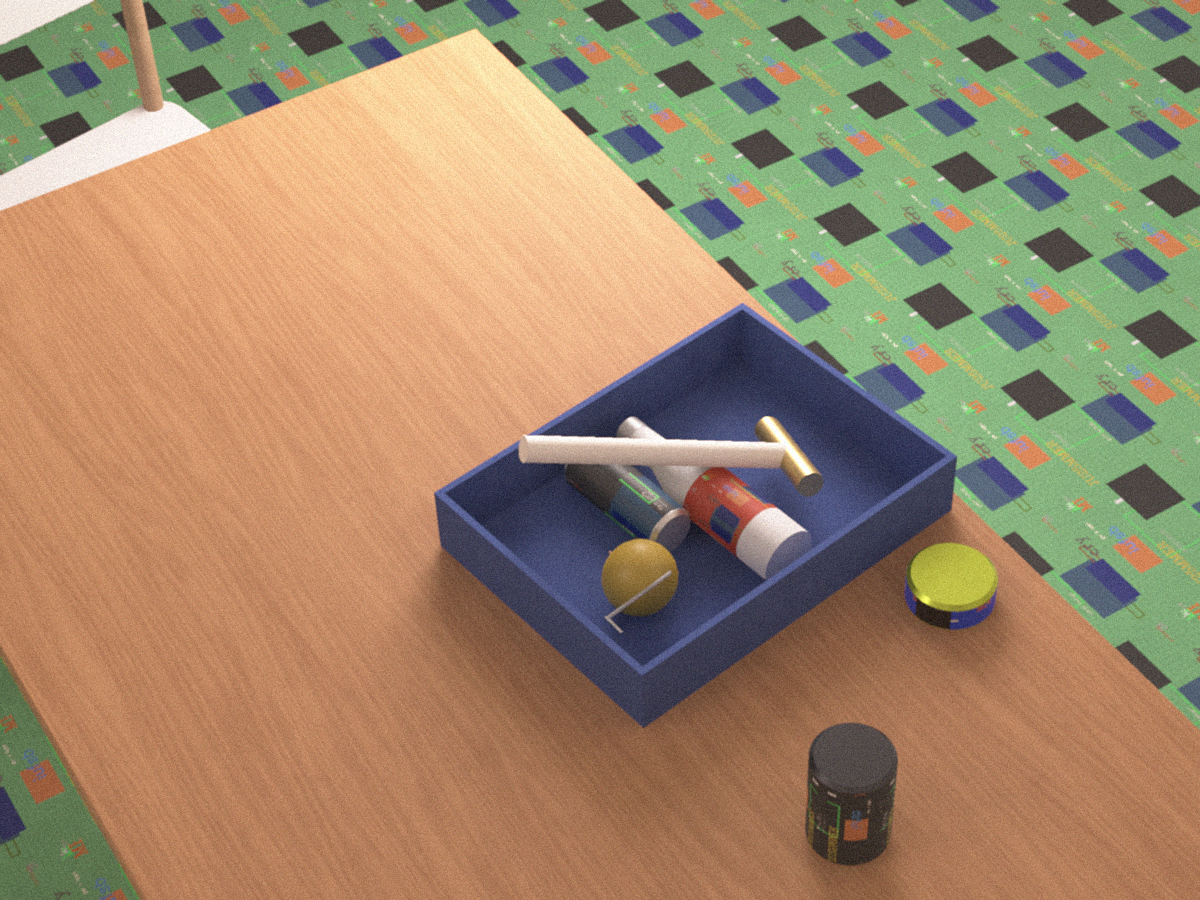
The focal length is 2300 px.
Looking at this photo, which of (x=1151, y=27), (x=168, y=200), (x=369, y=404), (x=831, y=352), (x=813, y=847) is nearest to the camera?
(x=813, y=847)

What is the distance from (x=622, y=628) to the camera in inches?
84.58

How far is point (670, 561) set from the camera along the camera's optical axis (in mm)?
2128

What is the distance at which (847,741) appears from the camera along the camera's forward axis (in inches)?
75.33

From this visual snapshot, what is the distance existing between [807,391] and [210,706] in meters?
0.678

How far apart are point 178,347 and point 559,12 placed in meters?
1.819

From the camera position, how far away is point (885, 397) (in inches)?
132.93

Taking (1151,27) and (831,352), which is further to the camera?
(1151,27)

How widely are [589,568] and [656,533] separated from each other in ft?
0.253

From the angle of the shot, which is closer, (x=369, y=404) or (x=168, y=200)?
(x=369, y=404)

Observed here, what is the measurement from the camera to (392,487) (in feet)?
7.521

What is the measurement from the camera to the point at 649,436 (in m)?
2.255

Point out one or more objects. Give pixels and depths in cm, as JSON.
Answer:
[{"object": "can", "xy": [951, 586], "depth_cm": 212.8}, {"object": "bottle", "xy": [729, 510], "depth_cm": 216.7}]

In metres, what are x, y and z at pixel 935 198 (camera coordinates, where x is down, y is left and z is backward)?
(-0.405, -0.540, -3.695)

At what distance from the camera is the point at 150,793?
203.7 cm

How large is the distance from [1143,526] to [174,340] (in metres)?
1.424

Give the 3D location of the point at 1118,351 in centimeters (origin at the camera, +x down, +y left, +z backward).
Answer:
(-14.7, -77.4, -342.8)

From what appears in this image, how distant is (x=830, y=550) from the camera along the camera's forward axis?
6.965 feet
